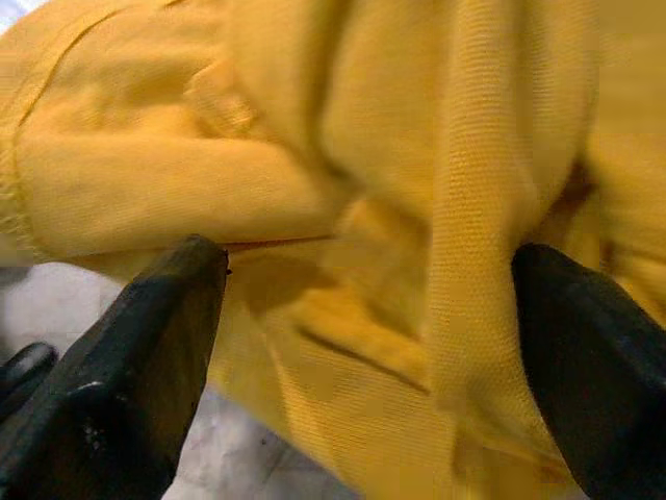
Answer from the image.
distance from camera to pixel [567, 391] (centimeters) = 7
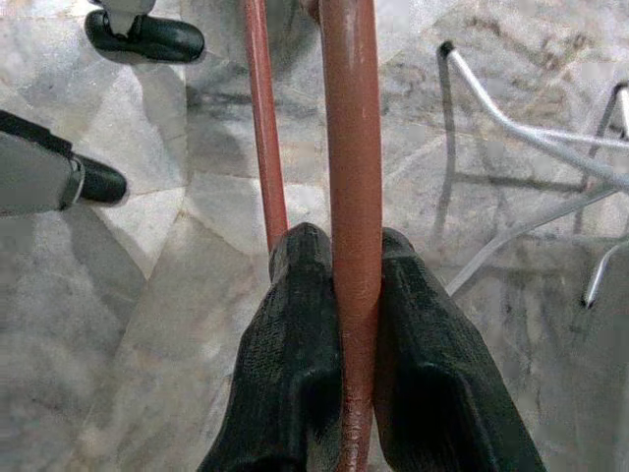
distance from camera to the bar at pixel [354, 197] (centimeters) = 7
